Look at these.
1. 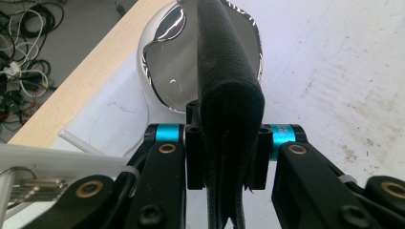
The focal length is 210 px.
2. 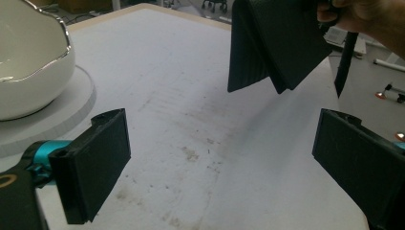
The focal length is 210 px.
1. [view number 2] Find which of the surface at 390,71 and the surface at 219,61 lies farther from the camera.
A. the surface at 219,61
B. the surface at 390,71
B
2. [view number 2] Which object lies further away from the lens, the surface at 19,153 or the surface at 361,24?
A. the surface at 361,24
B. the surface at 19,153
A
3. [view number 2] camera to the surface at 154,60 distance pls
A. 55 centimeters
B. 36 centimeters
B
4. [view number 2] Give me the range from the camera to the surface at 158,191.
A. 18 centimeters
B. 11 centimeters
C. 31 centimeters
A
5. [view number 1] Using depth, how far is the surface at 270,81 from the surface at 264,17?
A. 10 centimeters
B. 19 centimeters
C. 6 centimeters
A
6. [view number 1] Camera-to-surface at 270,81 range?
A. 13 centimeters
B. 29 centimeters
B
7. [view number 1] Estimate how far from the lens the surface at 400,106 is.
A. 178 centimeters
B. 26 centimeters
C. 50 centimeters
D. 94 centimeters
B
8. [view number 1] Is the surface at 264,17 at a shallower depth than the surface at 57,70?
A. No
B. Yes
B
